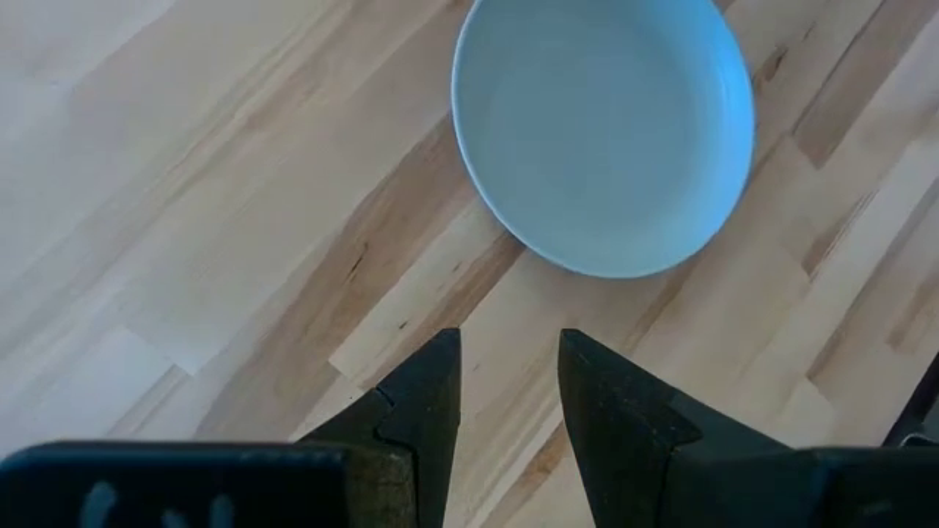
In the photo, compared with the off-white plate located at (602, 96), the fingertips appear lower.
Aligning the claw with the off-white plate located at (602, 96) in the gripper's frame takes 0.071m right and 0.055m up.
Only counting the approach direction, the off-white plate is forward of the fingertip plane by 0.222m.
